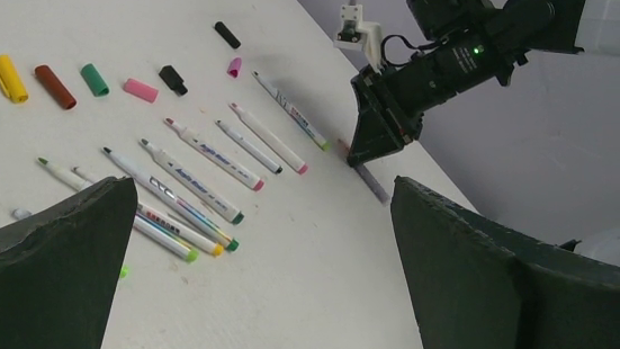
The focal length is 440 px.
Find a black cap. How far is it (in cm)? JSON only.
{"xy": [171, 78], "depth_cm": 45.2}
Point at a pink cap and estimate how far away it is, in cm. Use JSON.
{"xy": [133, 87], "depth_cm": 41.4}
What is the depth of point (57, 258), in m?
0.096
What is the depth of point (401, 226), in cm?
13.7
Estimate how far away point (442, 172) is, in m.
0.728
